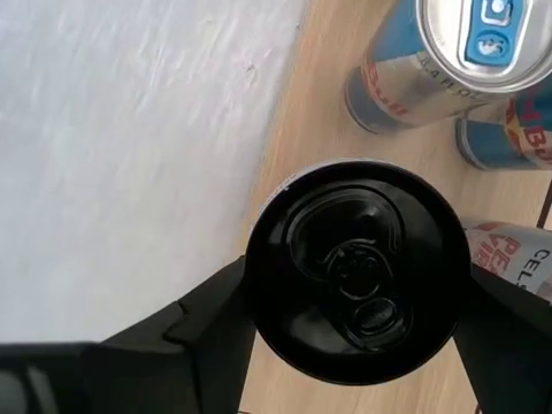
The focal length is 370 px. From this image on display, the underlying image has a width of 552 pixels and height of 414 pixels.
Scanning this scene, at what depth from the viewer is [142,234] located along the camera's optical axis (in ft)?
0.954

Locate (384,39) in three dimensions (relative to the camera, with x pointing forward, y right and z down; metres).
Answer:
(0.139, 0.042, -0.064)

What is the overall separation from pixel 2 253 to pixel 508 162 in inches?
13.70

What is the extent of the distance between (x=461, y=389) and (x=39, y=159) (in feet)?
1.112

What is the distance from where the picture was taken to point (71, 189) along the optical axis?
0.289m

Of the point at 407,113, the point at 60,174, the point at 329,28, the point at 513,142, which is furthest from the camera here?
the point at 60,174

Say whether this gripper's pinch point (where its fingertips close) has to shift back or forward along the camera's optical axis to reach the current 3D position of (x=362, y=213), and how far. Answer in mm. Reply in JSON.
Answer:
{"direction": "back", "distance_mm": 21}

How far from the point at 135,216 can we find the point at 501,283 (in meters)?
0.262

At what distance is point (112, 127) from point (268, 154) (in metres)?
0.126

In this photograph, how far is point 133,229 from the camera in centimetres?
29.1

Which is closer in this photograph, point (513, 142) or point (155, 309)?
point (513, 142)

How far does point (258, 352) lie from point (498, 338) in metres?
0.187

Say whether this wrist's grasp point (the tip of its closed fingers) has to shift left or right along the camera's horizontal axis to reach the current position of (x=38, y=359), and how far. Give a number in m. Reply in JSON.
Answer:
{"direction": "left", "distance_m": 0.045}

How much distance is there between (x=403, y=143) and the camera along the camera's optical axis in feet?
0.776

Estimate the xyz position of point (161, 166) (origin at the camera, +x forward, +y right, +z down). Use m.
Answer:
(0.287, -0.084, -0.030)

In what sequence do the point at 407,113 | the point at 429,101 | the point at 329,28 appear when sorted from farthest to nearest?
1. the point at 329,28
2. the point at 407,113
3. the point at 429,101

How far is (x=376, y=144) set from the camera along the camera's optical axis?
23.7 centimetres

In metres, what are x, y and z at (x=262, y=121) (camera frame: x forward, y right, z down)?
(0.283, -0.009, -0.064)

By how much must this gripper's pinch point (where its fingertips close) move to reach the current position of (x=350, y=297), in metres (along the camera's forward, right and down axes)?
(-0.023, -0.006, 0.002)

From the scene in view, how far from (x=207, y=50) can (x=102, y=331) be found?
22.5 centimetres

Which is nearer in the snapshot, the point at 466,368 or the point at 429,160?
the point at 466,368

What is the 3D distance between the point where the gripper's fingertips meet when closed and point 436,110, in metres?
0.075

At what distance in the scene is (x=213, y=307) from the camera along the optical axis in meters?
0.074

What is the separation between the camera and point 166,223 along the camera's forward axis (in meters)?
0.290

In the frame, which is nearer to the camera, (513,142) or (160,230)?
(513,142)

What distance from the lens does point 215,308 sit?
7.4 cm

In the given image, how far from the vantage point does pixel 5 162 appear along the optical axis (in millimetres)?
288
